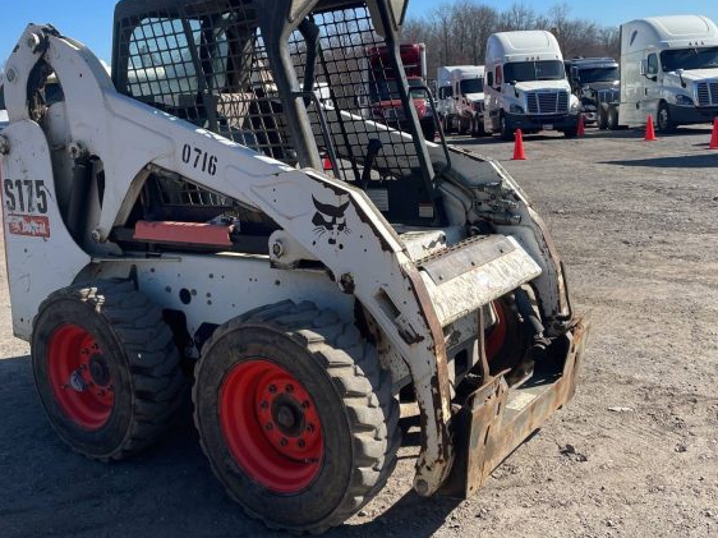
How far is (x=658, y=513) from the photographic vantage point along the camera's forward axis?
3.69 meters

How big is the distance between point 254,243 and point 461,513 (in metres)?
1.54

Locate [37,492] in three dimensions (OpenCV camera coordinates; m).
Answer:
(-1.59, 1.11, 3.96)

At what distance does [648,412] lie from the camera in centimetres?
478

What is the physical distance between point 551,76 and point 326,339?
24.7 metres

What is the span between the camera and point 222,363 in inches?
139

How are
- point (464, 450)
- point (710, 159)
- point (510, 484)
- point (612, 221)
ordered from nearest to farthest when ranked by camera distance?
point (464, 450), point (510, 484), point (612, 221), point (710, 159)

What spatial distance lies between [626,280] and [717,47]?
755 inches

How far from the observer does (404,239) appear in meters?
4.10

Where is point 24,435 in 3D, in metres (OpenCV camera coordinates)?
(-1.94, 0.97, 4.64)

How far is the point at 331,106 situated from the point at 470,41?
3016 inches

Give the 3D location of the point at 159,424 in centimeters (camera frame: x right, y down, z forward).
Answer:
(-100, 78, 403)

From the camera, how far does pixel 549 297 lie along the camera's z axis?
447cm

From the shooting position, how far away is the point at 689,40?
23.9 m

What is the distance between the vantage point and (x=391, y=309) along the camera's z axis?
129 inches

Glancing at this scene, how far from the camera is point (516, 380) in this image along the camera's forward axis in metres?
4.24

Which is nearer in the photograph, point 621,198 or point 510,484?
point 510,484

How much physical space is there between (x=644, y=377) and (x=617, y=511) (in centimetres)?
176

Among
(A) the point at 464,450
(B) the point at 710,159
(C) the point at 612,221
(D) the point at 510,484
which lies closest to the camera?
(A) the point at 464,450

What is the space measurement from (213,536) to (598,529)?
1636mm

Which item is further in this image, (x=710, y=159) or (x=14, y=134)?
(x=710, y=159)

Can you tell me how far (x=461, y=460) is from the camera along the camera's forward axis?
10.9 feet

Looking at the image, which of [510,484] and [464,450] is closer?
[464,450]
